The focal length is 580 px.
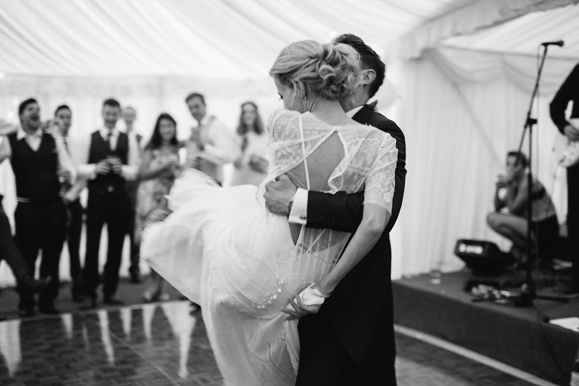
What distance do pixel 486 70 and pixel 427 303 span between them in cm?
248

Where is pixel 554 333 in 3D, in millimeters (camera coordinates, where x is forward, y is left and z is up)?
(3535, -1614, -854)

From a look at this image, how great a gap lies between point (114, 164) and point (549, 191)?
4.64m

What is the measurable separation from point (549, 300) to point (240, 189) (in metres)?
2.86

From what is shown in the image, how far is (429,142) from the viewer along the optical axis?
5617 millimetres

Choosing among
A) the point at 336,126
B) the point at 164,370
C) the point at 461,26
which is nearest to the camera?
the point at 336,126

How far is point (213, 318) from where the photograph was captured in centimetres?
200

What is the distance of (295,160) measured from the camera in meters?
1.78

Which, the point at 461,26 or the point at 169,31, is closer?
the point at 461,26

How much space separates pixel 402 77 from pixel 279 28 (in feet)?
4.03

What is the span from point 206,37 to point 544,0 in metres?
3.36

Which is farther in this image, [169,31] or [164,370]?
[169,31]

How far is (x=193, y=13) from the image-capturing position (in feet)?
17.3

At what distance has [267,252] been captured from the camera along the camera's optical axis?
184cm

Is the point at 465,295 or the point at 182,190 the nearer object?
the point at 182,190

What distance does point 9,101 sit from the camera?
6.53m

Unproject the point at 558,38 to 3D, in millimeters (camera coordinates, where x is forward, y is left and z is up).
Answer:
(4918, -2281, 1305)

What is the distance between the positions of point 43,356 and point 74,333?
59 cm

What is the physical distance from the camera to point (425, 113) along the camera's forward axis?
18.3ft

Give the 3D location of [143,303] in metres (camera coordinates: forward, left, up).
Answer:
(5.65, 1.42, -1.08)

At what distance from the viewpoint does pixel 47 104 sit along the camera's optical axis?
6.75 meters

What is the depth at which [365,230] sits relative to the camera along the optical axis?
171 centimetres

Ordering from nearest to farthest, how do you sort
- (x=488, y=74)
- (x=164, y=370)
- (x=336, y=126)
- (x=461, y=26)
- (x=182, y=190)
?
(x=336, y=126), (x=182, y=190), (x=164, y=370), (x=461, y=26), (x=488, y=74)
